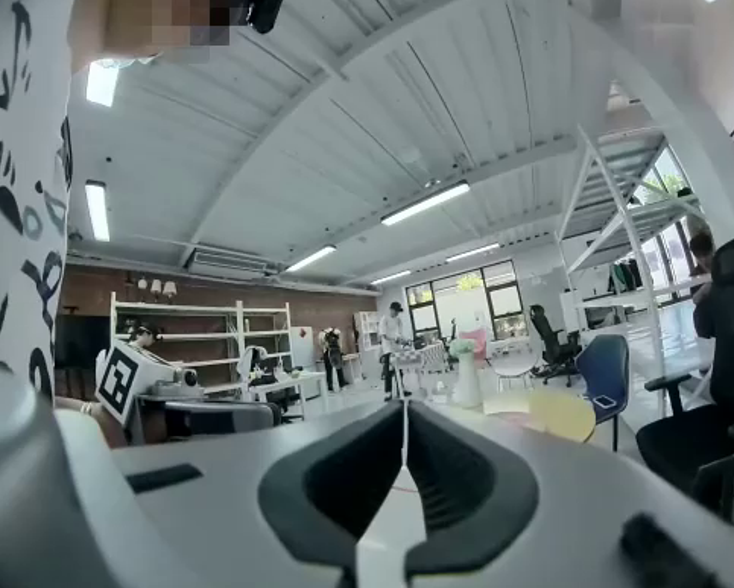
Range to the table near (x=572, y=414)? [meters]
roughly 0.518m
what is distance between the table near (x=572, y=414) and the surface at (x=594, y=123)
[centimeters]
roughly 276.5cm
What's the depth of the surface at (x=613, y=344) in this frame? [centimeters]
roughly 88.5cm
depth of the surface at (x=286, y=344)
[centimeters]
roughly 485.2cm
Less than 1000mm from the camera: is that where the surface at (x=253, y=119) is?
no
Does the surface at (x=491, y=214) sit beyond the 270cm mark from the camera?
yes
